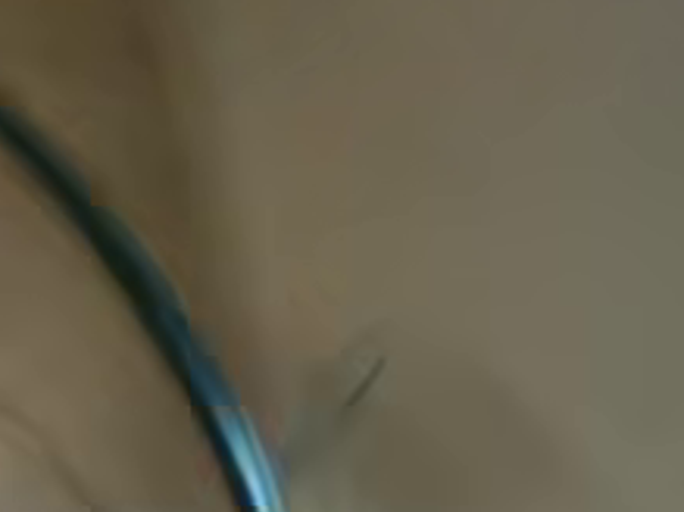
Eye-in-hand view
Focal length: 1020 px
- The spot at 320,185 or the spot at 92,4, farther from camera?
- The spot at 320,185 is the more distant one.
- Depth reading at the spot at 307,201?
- It's roughly 0.971 m from the lens.
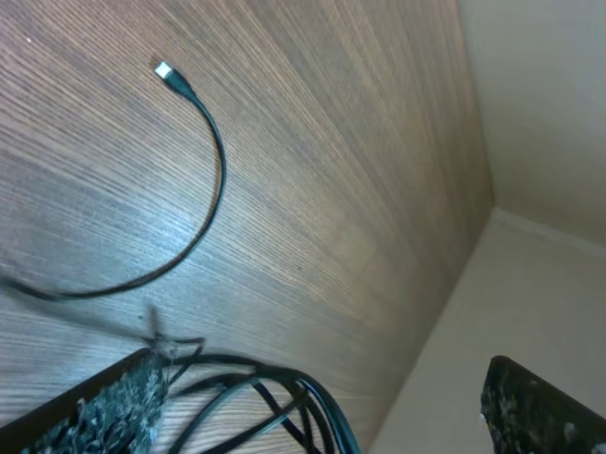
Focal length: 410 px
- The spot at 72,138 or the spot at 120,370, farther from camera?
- The spot at 72,138 is the more distant one.
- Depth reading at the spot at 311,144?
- It's roughly 0.371 m from the lens.
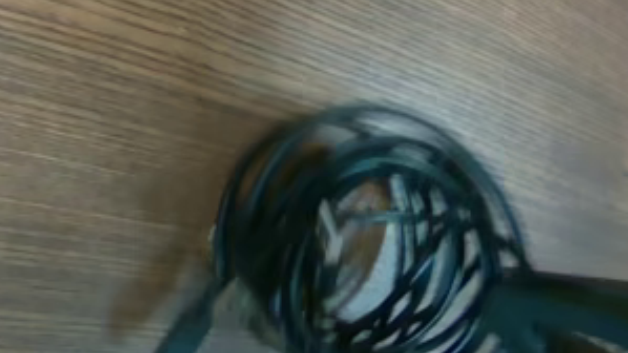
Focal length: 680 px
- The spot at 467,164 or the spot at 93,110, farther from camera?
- The spot at 467,164 is the more distant one.
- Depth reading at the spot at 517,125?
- It's roughly 0.317 m from the lens.
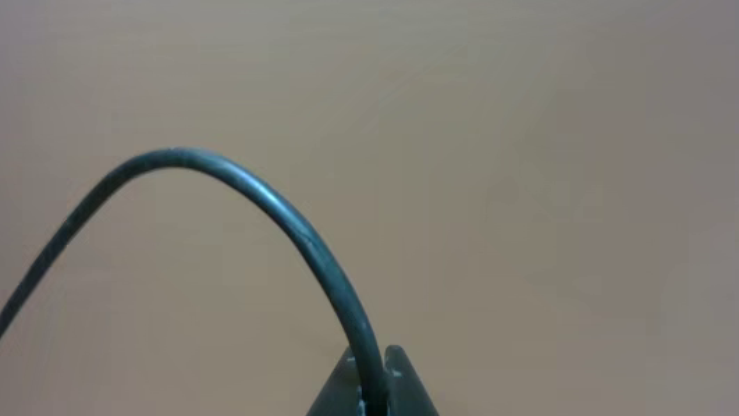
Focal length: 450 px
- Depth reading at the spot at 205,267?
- It's roughly 0.317 m from the lens.
